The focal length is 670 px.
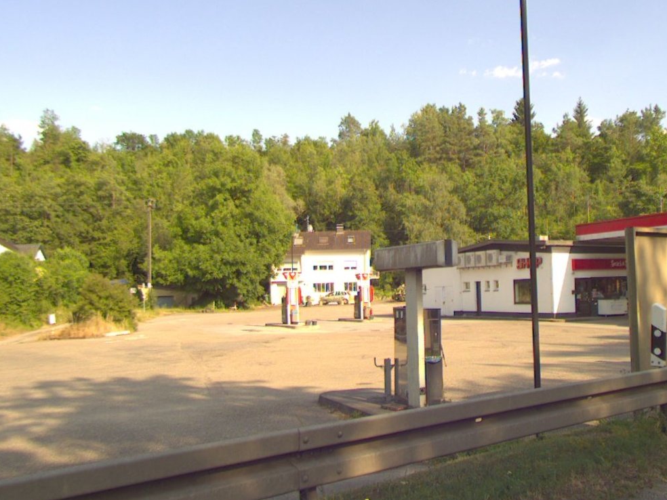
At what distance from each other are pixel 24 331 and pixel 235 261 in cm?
2720

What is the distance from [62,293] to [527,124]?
189 feet

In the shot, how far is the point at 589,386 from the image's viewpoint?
1226 cm

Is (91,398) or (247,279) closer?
(91,398)

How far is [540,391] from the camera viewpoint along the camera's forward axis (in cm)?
1188

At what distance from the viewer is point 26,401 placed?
41.5 feet

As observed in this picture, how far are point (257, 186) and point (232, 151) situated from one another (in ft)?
15.5

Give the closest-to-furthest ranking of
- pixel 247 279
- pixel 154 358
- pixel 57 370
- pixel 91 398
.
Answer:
pixel 91 398
pixel 57 370
pixel 154 358
pixel 247 279

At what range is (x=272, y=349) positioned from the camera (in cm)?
2226

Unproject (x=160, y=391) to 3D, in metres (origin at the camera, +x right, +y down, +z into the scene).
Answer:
(-3.38, 2.70, 13.37)

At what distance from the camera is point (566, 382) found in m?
12.9

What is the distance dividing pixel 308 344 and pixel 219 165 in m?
48.6

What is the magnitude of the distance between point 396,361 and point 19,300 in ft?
131

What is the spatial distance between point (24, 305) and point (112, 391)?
116ft

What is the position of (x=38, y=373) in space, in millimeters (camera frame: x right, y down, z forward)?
(-7268, 2951, 16984)

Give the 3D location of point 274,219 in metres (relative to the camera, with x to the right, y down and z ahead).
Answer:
(-6.10, -3.07, 70.59)

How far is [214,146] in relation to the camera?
232 ft

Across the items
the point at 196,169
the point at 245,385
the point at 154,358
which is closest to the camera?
the point at 245,385

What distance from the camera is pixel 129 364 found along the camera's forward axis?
60.6 feet

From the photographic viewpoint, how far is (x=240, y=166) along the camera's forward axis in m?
70.7

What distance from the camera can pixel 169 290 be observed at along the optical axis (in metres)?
76.2

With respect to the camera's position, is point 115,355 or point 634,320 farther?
point 115,355

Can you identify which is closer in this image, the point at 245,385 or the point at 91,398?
the point at 91,398
